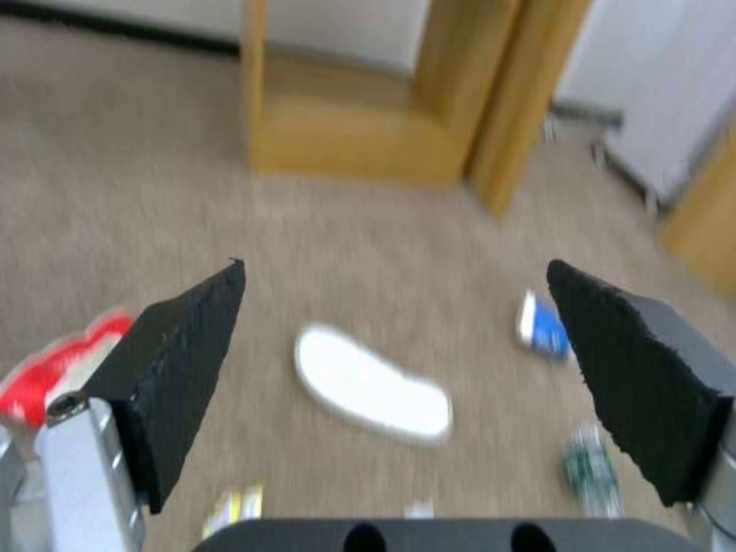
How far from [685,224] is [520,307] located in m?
0.75

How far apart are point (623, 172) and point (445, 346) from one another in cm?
122.5

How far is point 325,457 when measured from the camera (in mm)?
504

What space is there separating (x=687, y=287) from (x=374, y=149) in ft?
2.98

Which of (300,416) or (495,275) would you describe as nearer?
(300,416)

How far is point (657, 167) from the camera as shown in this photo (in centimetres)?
129.1

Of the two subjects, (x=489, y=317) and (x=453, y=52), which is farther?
(x=453, y=52)

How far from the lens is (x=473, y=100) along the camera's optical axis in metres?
1.01

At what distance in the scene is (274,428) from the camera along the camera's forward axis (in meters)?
0.51

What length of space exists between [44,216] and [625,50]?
83.91 inches

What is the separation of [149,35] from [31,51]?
310 millimetres

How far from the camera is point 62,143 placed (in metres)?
0.76

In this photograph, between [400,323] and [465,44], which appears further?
[465,44]

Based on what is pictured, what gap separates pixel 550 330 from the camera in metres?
0.73

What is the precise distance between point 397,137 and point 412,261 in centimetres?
32.2

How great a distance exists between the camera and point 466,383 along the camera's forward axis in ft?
2.08

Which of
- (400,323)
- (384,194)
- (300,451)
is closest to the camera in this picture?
(300,451)

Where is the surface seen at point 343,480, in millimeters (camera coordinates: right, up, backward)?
(-33, -204, -492)

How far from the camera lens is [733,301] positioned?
3.372 feet

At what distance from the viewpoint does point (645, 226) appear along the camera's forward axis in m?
1.19

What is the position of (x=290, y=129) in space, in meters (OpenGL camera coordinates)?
(-0.182, 0.257, -0.876)

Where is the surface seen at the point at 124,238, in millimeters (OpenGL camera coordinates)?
(-430, 49, -652)

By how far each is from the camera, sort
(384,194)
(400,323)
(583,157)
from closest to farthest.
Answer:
1. (400,323)
2. (384,194)
3. (583,157)
